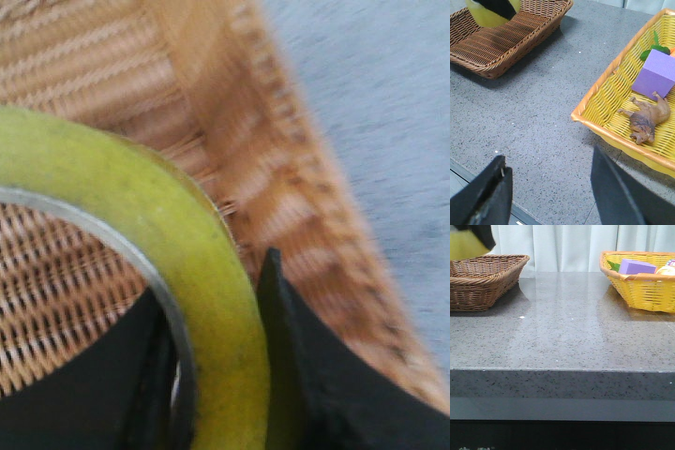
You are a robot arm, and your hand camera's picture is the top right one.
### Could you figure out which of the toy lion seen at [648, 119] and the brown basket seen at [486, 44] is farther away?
the brown basket

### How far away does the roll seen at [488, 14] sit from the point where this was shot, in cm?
about 46.4 cm

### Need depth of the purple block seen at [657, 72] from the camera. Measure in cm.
about 39.5 cm

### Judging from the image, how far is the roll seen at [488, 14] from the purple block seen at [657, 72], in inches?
about 13.2 in

